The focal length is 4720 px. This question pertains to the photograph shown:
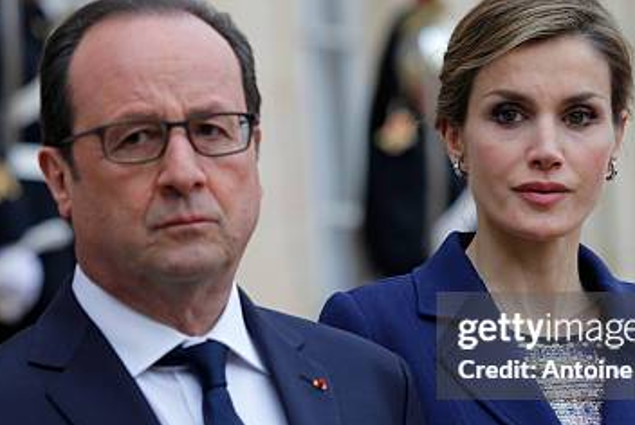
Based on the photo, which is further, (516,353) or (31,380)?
(516,353)

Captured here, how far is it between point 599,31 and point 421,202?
14829 millimetres

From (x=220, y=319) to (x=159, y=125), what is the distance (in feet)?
0.91

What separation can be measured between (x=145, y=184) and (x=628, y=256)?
25300 mm

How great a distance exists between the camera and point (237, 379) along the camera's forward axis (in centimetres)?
559

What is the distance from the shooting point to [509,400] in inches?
247

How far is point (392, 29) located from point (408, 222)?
99 centimetres

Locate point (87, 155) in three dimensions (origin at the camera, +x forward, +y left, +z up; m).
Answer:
(5.45, 0.27, 0.07)

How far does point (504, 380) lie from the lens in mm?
6284

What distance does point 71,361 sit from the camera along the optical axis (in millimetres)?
5450

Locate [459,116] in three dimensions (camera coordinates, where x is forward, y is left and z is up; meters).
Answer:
(6.43, -0.19, 0.13)

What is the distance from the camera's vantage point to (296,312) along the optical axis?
22.2 metres

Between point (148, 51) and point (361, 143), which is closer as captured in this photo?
point (148, 51)

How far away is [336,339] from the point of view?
233 inches

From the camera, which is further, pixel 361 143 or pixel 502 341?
pixel 361 143

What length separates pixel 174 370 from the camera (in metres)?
5.49

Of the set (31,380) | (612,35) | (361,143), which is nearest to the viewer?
(31,380)

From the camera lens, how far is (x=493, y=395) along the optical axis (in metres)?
6.24

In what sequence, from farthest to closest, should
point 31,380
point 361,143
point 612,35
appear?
point 361,143
point 612,35
point 31,380

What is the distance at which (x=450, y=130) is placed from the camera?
6.50 m

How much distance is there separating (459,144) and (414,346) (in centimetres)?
33

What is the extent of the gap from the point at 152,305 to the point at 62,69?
33 cm

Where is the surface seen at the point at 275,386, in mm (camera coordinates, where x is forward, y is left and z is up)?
(5613, 50, -207)
